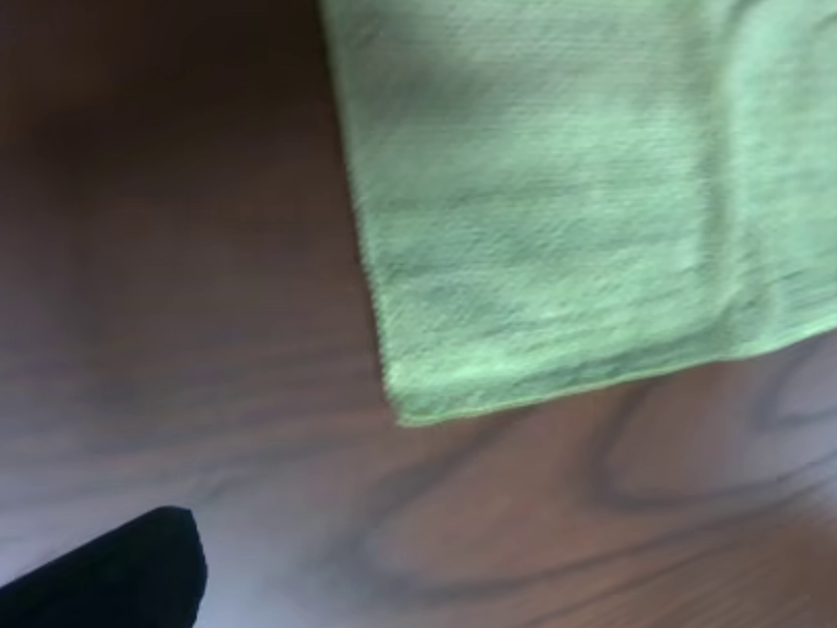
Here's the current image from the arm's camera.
<question>By how much should the gripper move forward to bring its tips level with the green cloth near (639,181)? Measure in centimetres.</question>
<answer>18.6 cm</answer>
<question>Gripper needs to face the green cloth near (639,181). What's the shift across and up/down? Measure in centimetres.</question>
<answer>4.8 cm to the right / 0.0 cm up</answer>
